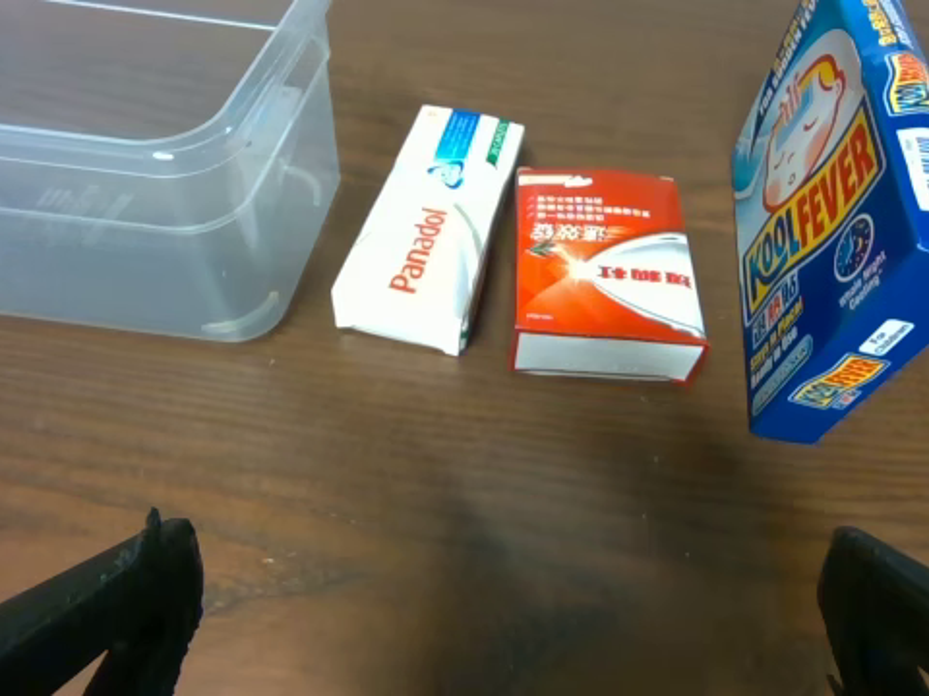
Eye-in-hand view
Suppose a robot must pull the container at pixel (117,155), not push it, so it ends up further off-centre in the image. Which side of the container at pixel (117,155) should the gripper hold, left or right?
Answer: left
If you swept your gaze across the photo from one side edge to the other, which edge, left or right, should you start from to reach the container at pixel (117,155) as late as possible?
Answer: right
